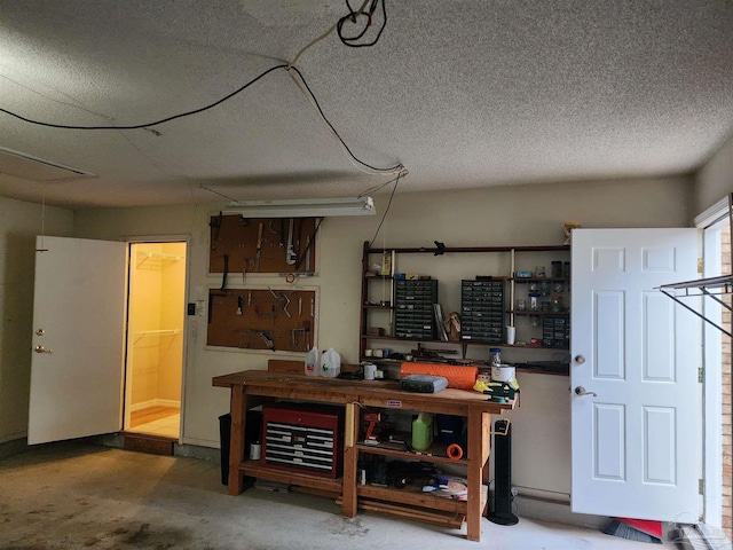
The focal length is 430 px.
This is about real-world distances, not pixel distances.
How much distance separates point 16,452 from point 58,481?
1095 mm

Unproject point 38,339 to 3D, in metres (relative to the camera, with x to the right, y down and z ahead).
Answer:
(-3.14, 0.62, 4.13)

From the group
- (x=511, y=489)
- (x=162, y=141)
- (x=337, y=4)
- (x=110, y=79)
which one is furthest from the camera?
(x=511, y=489)

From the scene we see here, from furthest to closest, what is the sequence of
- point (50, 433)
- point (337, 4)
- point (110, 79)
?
1. point (50, 433)
2. point (110, 79)
3. point (337, 4)

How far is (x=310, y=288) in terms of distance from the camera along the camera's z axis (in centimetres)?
405

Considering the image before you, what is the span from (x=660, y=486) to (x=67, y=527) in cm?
401

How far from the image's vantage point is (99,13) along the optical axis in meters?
1.42

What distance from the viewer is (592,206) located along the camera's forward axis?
3311 millimetres

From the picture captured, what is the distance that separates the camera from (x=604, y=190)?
129 inches

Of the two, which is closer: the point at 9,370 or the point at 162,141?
the point at 162,141

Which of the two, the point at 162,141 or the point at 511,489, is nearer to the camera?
the point at 162,141

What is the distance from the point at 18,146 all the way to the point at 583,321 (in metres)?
3.94

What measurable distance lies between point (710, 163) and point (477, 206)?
1.53 metres

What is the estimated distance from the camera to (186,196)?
4.18 m

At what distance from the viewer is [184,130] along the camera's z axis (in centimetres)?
244

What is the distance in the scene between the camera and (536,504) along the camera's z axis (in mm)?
3279

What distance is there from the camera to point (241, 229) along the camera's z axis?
4305 mm

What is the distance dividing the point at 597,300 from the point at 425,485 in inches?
72.0

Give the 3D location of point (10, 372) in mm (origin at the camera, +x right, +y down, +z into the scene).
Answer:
(-3568, 982, 4332)

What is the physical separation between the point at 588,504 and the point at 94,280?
15.9 ft

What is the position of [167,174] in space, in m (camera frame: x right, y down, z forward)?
(-1.56, -0.79, 3.38)

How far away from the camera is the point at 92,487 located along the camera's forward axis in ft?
11.7
